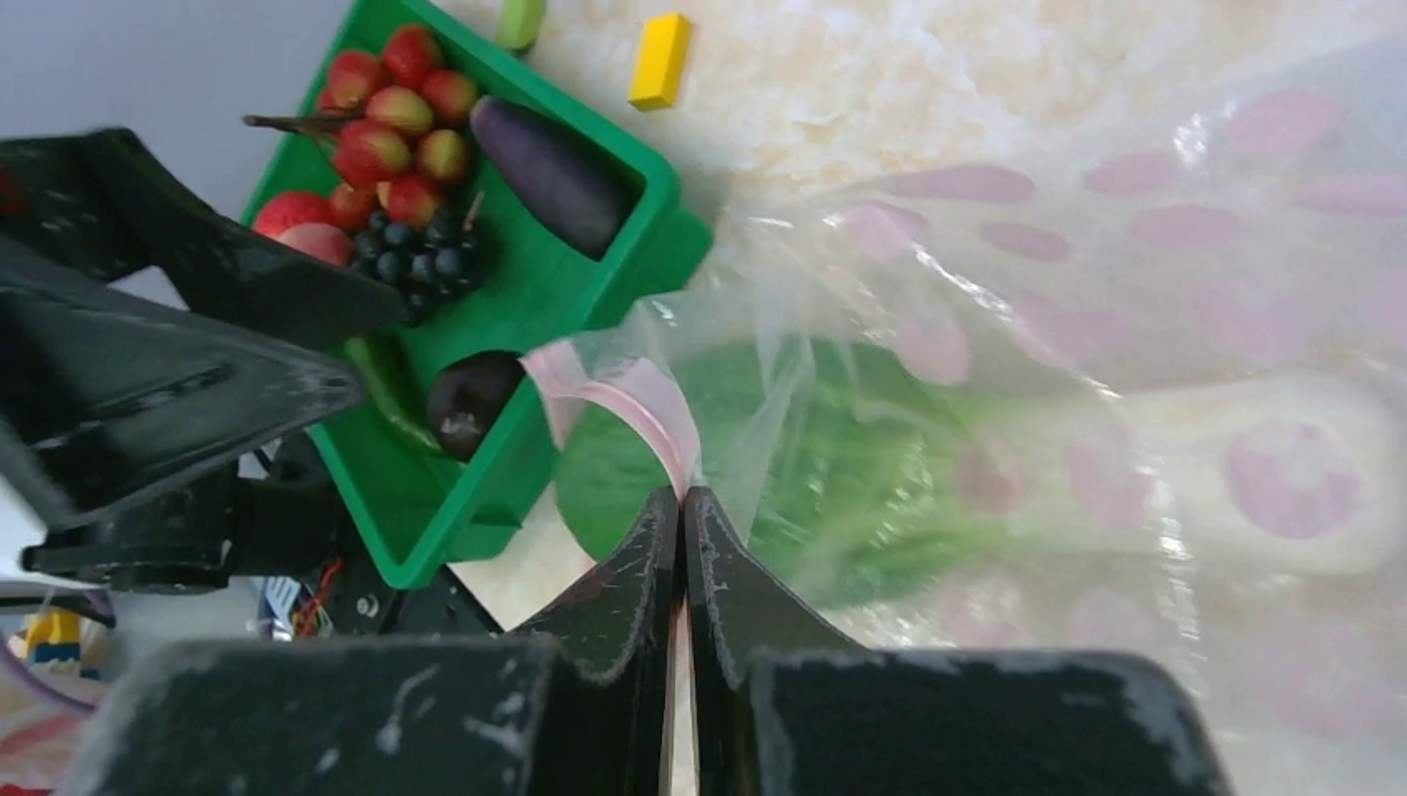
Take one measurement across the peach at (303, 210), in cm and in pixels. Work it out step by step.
True size ≈ 5.6 cm
Opposite edges: (256, 218), (330, 207)
Apparent size = √((330 − 256)² + (218 − 207)²) = 75 px
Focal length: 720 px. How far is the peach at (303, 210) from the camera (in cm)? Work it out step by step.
Distance = focal length × true size / apparent size = 720 × 5.6 / 75 = 53.8 cm
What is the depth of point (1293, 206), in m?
0.230
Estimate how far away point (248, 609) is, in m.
0.540
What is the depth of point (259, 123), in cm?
41.6
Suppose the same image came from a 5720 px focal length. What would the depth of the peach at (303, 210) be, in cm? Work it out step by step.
Distance = focal length × true size / apparent size = 5720 × 5.6 / 75 = 427.1 cm
